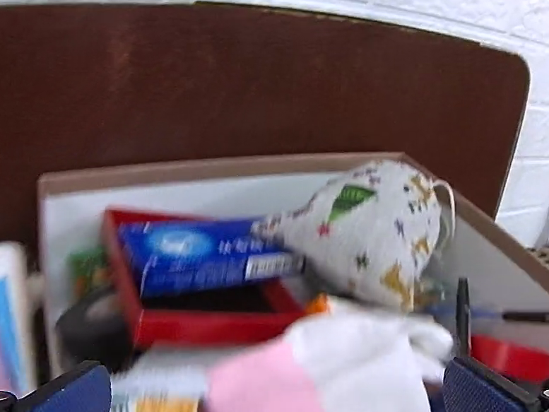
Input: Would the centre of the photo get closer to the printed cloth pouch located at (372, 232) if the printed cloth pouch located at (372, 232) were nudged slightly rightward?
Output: no
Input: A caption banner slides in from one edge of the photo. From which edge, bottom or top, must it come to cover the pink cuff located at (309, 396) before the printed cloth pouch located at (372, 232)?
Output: bottom
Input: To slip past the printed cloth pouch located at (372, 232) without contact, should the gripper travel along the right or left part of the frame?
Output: left
